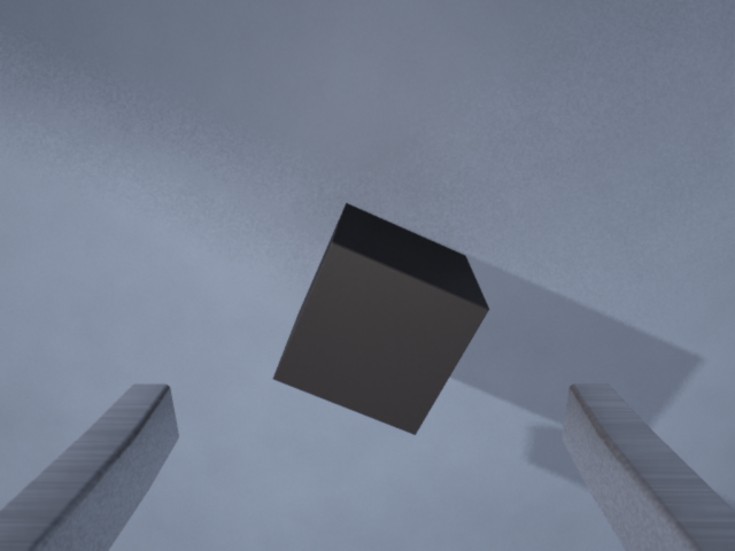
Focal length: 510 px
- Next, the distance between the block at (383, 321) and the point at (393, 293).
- 0.8 cm.
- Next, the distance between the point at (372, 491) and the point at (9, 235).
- 16.4 cm.
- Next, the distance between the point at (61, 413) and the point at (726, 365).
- 24.9 cm.
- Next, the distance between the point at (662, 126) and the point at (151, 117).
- 15.5 cm.
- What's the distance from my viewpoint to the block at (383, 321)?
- 13.0 cm.
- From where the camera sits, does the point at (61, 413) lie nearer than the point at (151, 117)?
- No.
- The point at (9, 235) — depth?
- 17.2 cm.
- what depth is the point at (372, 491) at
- 20.6 cm.
